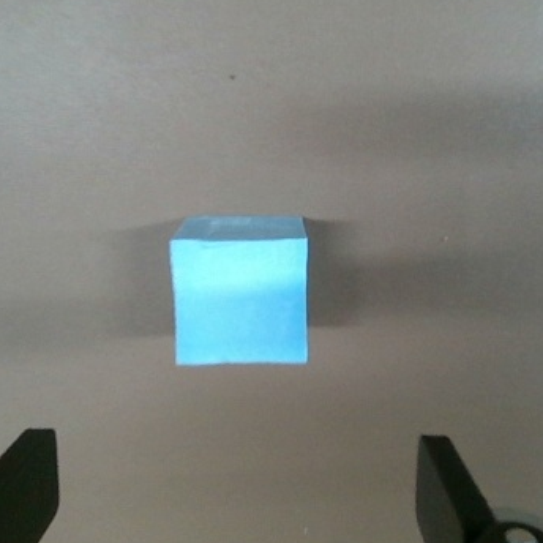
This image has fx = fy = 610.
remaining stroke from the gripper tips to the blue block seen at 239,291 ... 4 inches
